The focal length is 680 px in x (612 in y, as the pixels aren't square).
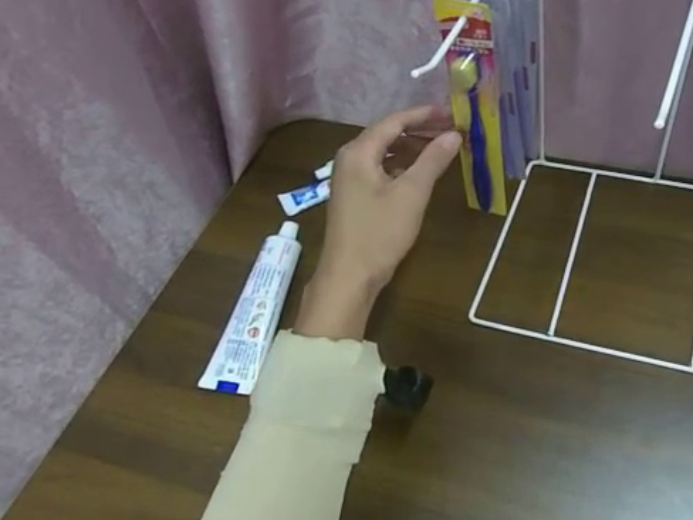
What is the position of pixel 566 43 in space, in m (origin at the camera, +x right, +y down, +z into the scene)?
(0.183, -0.201, 0.544)

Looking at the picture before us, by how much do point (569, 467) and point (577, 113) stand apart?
13.58 inches

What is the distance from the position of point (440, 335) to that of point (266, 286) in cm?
16.3

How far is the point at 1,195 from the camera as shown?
0.51 meters

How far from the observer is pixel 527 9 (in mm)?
444

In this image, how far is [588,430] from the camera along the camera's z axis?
51.6 centimetres

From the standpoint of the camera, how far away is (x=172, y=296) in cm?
68.9

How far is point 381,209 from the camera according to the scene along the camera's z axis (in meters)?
0.44

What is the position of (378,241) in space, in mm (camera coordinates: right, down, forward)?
(21, -13, 438)

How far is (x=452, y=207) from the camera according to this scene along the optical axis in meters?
0.67

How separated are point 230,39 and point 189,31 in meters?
0.07

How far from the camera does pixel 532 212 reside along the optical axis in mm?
643

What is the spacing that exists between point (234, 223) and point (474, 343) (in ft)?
0.95

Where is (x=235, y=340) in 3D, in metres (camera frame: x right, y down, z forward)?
(-0.092, 0.075, 0.616)

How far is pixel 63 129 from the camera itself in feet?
1.83

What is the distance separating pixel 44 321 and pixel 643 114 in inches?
20.69

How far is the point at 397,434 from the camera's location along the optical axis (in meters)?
0.55
